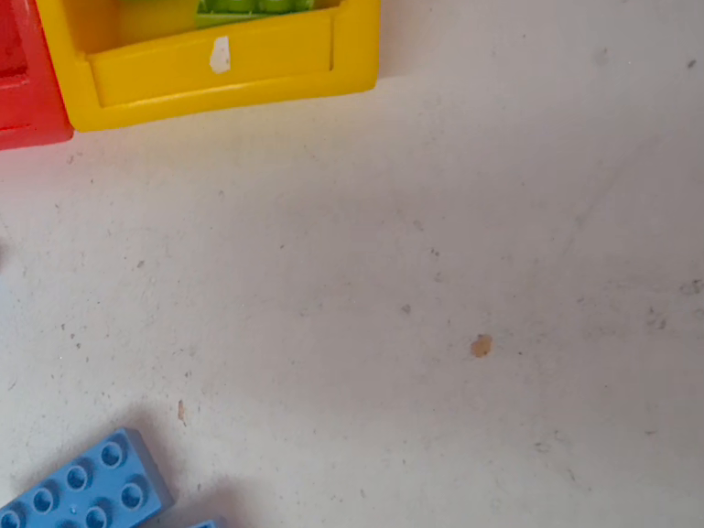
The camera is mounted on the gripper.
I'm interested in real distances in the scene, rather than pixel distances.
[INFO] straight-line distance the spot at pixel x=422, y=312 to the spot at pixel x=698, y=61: 0.13 m
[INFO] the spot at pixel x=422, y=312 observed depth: 0.25 m
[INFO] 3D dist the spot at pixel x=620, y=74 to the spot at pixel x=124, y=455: 0.23 m
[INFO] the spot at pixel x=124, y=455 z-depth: 0.21 m
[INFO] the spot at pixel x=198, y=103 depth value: 0.25 m
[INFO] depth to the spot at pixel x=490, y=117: 0.28 m
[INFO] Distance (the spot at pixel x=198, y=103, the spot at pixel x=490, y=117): 0.11 m
